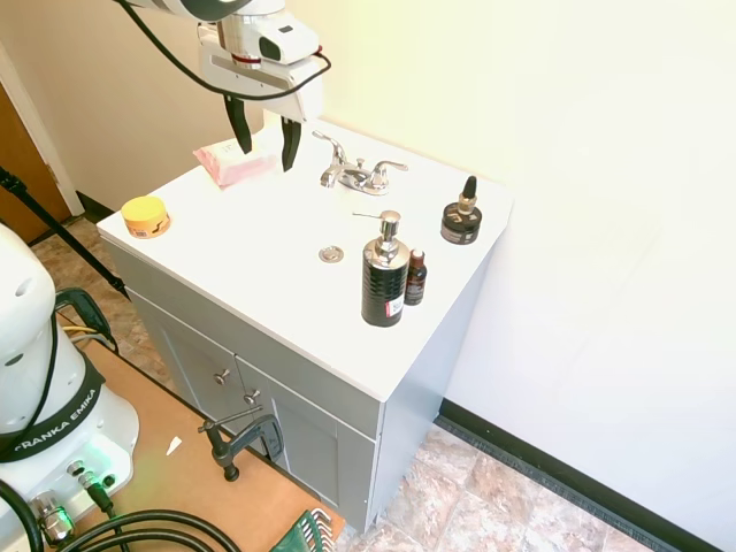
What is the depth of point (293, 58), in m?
0.551
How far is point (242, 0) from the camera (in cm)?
48.3
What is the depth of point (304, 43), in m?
0.554
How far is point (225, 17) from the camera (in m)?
0.545
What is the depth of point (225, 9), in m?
0.478
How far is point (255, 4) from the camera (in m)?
0.532
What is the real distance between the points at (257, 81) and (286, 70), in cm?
6.7
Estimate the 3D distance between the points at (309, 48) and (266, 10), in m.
0.064
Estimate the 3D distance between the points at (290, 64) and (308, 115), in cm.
6.6
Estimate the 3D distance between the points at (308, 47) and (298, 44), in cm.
1.8
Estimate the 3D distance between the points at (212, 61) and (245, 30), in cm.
11.8
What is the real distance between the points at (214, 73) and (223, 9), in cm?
18.5
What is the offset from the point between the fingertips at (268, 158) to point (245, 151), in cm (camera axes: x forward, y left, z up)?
0.6, 3.8, 1.3
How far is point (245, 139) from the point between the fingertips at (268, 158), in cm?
4.5
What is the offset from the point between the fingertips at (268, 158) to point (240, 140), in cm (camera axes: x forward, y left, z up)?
-0.5, 4.3, 2.6
